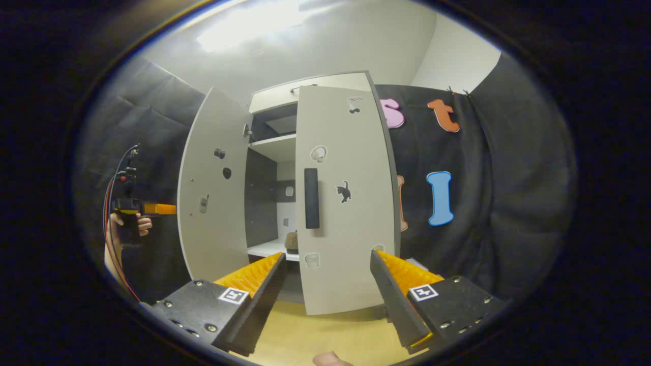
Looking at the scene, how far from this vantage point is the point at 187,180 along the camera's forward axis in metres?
0.281

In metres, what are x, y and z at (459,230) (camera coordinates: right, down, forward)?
(0.724, 0.266, 0.639)

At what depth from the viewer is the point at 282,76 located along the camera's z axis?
1.477 meters

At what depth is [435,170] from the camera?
0.708 meters

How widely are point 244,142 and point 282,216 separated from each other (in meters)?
0.430

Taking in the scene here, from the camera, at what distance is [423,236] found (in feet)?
2.255

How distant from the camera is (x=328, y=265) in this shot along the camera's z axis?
34.0 centimetres

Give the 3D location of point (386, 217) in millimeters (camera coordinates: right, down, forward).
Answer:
(155, 90, 392)

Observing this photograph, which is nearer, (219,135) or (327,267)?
(327,267)

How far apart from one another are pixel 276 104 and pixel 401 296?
699 millimetres

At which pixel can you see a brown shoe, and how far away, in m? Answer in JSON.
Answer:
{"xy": [292, 240], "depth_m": 0.493}

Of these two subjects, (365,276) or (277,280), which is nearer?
(277,280)

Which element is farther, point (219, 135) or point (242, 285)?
point (219, 135)

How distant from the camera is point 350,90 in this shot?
433 mm

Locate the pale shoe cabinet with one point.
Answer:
(305, 86)

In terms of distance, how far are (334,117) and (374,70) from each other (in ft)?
6.268

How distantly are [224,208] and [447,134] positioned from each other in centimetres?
111.9

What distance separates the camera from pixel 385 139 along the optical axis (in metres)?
0.434

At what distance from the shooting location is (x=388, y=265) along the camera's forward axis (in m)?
0.111
